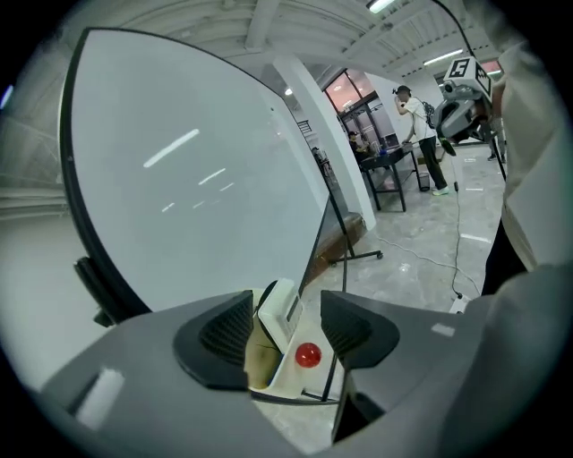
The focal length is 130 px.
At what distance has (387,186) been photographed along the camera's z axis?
198.3 cm

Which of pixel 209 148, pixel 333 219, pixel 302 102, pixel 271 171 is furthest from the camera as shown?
pixel 333 219

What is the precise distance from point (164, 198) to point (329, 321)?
0.776ft

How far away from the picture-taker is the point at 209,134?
235 millimetres

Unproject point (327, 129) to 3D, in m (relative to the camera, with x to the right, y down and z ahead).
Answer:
(0.473, -1.145, 1.343)

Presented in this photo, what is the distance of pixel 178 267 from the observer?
0.486 ft

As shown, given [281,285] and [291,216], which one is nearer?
[281,285]

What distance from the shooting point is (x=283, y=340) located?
0.425 feet

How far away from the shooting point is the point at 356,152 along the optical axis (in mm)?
3156

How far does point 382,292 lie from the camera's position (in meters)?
0.99

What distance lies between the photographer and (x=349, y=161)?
1.47 metres

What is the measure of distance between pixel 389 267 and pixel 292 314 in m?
1.45

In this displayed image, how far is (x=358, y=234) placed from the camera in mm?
1693

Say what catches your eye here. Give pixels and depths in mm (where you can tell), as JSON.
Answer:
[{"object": "white eraser", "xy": [280, 309], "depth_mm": 135}, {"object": "tray", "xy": [278, 380]}, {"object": "red ball", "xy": [307, 355]}]

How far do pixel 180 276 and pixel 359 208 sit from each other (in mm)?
1908

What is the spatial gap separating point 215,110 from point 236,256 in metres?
0.36

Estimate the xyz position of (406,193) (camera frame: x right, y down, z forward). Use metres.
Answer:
(2.205, -0.619, 1.987)

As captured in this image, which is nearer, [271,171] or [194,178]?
[194,178]
